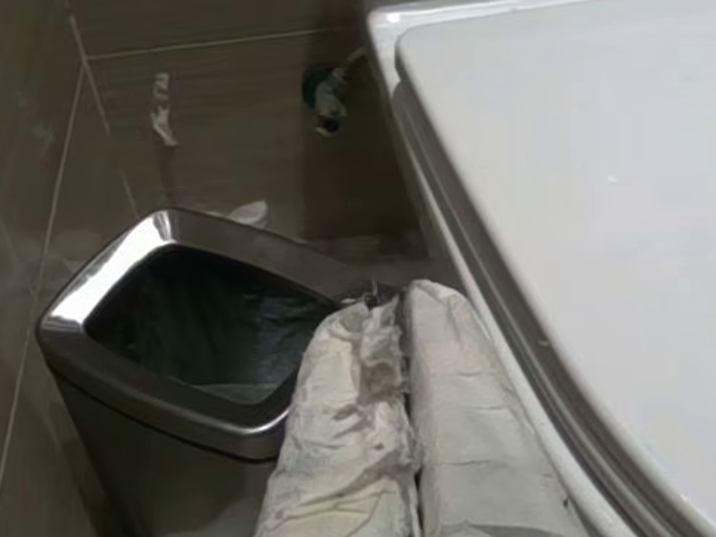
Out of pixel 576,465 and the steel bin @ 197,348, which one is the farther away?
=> The steel bin @ 197,348 is the farther one.
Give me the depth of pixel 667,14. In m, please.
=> Depth: 0.609 m.
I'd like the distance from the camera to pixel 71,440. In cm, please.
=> Depth: 77.6 cm.
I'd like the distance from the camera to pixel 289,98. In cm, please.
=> 104.6 cm.
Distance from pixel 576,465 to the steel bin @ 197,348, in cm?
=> About 44.7 cm.
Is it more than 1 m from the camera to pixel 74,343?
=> no
